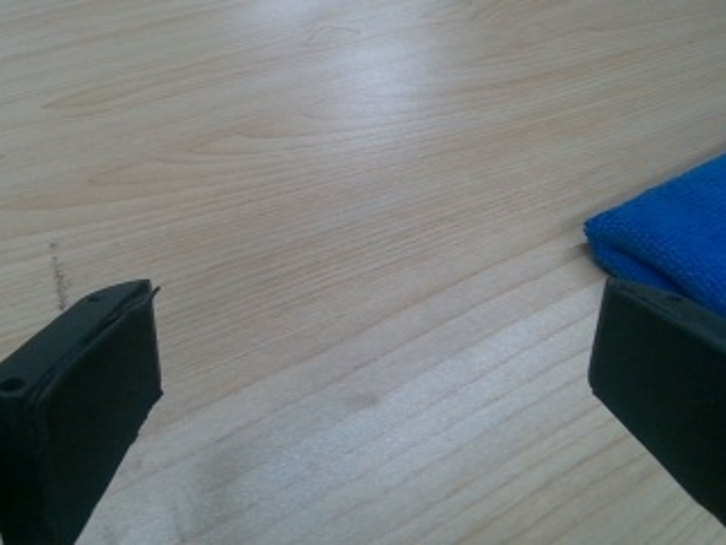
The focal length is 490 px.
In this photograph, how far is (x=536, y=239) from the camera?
0.613 ft

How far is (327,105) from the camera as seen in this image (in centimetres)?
22.0

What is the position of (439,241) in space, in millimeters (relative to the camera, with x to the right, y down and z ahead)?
(27, -11, 182)

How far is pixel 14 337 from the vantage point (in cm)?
14.4

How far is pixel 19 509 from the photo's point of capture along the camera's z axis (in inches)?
2.23

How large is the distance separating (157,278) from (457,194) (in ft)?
0.38

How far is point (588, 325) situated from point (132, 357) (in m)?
0.14

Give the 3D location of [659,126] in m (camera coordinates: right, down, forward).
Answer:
(0.132, -0.066, 0.232)

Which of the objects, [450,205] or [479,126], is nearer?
[450,205]

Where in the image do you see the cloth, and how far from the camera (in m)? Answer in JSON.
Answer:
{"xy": [720, 244], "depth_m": 0.164}

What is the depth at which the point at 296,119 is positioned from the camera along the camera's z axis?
0.699ft

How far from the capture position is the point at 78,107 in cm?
20.6

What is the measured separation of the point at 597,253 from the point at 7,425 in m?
0.18

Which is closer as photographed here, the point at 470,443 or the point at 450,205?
the point at 470,443

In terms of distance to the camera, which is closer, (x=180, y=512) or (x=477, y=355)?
(x=180, y=512)

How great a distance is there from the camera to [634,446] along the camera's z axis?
0.480ft

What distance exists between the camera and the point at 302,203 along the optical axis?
18.6 centimetres

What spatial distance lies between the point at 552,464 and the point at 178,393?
0.11m
